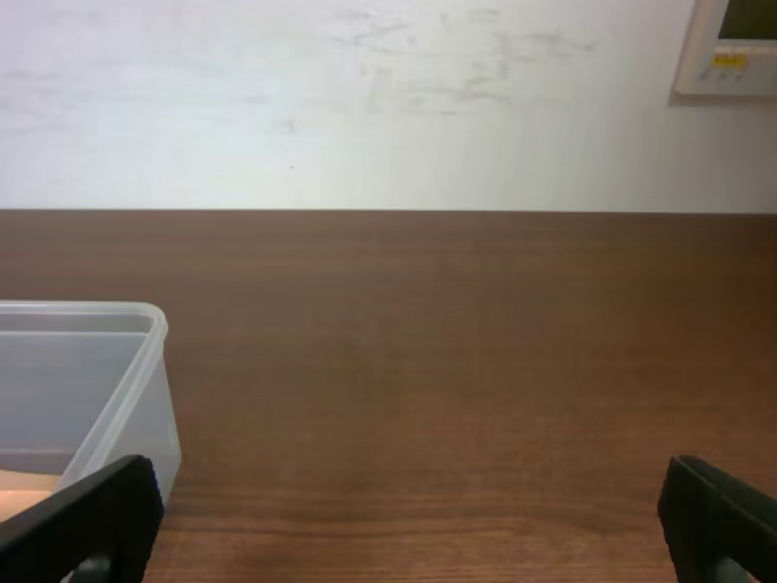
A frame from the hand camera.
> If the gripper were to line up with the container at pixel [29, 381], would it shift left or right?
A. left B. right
A
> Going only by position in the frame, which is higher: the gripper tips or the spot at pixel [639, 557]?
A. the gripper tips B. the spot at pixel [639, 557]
A
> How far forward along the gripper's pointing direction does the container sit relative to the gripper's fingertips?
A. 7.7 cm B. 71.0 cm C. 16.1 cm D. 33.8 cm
C
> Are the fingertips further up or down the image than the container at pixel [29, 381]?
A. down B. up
A
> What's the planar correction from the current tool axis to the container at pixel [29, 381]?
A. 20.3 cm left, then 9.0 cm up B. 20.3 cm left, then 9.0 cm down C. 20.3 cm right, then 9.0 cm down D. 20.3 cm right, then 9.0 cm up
B
